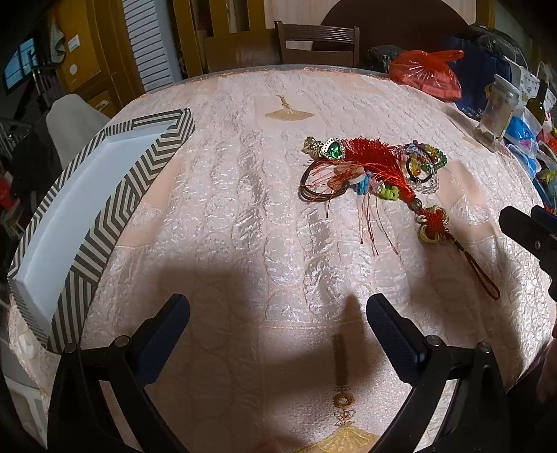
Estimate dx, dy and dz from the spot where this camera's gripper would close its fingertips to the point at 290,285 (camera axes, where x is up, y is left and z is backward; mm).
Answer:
(0, -8, -12)

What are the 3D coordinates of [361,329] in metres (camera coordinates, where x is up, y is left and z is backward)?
(-0.062, -0.054, -0.122)

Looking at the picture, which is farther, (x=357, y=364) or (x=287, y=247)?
(x=287, y=247)

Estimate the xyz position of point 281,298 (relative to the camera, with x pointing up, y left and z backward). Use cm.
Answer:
(-4.2, -0.2, -13.8)

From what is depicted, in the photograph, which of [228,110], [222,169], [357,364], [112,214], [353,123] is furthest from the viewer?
[228,110]

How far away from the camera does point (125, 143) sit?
0.279 metres

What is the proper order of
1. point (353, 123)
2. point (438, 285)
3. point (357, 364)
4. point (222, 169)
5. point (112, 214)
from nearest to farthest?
point (357, 364) < point (438, 285) < point (112, 214) < point (222, 169) < point (353, 123)

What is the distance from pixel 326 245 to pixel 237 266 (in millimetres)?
68

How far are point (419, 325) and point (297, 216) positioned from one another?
0.425ft

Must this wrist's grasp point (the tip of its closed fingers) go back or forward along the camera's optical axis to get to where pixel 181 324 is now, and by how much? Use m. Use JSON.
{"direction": "back", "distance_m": 0.036}

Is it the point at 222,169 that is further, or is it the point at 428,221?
the point at 222,169

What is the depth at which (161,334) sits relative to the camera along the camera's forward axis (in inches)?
2.90

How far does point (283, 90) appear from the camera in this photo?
1.145ft

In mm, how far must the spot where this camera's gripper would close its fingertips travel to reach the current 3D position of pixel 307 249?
42

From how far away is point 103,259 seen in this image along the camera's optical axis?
14.8cm

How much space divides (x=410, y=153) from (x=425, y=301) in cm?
16.2

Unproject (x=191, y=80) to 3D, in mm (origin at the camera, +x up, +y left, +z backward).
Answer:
(460, 260, -480)

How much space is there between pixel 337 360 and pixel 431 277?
10.0 centimetres

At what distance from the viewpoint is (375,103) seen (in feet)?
1.045

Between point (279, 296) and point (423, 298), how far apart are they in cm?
10.9

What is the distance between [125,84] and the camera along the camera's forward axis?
27.74 inches

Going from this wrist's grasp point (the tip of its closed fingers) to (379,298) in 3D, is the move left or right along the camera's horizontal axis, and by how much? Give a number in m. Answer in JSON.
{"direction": "right", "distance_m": 0.053}

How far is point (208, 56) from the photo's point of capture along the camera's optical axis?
0.731 m

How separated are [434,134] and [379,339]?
0.359 m

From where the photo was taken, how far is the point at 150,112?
1.178ft

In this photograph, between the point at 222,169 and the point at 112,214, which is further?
the point at 222,169

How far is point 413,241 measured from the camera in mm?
157
